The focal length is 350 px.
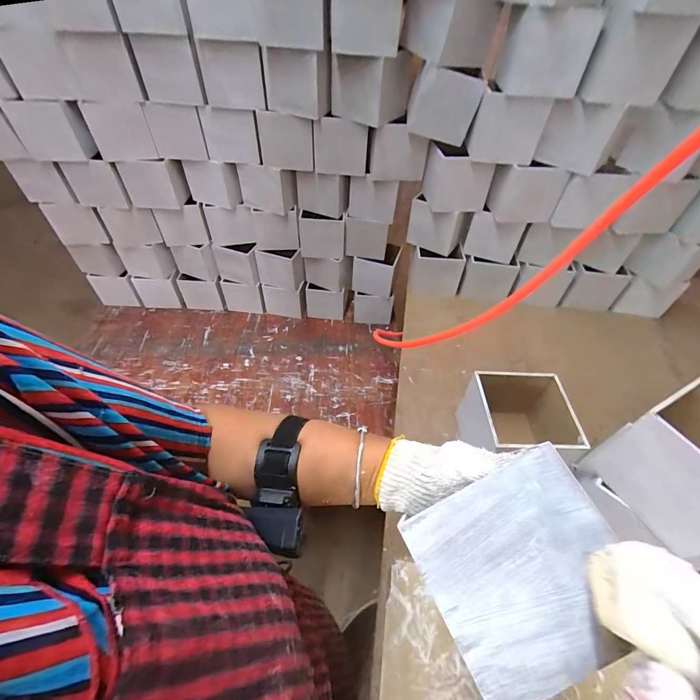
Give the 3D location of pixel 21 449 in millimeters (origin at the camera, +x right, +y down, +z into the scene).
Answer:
(-126, 38, 137)

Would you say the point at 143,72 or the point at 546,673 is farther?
the point at 143,72

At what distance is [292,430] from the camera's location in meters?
0.314

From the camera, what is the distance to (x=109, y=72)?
65.8 centimetres

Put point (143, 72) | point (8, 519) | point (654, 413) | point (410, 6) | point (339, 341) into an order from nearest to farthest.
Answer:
point (8, 519) → point (654, 413) → point (410, 6) → point (143, 72) → point (339, 341)

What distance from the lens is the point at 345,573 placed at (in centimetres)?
110.8

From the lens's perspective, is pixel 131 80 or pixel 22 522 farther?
pixel 131 80

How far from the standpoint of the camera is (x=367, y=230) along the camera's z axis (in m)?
0.913

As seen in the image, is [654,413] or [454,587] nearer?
[454,587]

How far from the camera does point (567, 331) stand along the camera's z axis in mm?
812

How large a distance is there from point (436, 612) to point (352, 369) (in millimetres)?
616

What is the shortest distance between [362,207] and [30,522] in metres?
0.862

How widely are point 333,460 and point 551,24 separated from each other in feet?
2.348

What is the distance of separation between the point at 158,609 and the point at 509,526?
0.620ft

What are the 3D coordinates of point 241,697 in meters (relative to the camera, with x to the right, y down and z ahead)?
(-0.050, 0.160, 0.161)

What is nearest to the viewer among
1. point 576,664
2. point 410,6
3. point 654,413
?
point 576,664

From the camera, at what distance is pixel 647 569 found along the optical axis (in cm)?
16.2

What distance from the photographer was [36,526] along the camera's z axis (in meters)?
0.132

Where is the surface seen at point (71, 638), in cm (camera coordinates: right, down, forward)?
(-9.5, 9.9, 12.1)

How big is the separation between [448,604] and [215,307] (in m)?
1.063

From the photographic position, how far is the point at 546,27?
545 mm

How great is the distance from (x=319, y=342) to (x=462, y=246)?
464mm

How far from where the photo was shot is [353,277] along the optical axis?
3.321 ft
